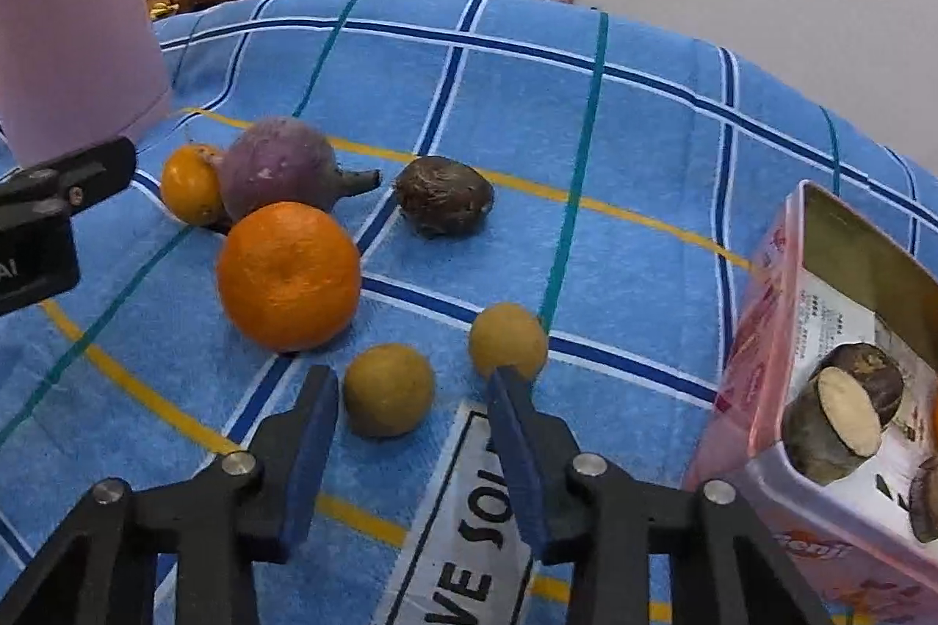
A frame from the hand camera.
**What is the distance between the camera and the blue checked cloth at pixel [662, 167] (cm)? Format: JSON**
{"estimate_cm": 19.8}

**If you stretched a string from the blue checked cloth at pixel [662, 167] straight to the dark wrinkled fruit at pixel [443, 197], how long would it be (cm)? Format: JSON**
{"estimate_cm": 11.9}

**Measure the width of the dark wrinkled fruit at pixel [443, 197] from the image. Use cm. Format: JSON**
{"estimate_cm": 3.9}

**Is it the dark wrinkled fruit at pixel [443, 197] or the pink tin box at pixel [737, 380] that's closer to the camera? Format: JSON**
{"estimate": "pink tin box"}

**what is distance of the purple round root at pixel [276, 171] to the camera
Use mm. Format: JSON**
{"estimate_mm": 152}

